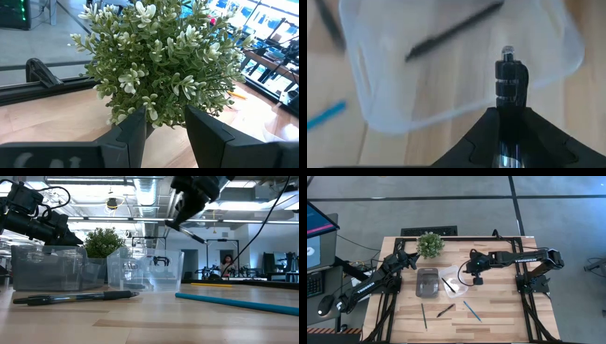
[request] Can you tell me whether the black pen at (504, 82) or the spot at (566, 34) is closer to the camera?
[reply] the black pen at (504, 82)
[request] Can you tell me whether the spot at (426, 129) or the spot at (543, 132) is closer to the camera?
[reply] the spot at (543, 132)
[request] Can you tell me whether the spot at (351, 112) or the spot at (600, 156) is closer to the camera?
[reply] the spot at (600, 156)
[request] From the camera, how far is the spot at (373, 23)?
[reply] approx. 29.7 cm
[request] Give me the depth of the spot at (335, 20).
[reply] approx. 29.7 cm
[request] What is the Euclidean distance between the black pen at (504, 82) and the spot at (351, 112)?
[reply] approx. 21.5 cm
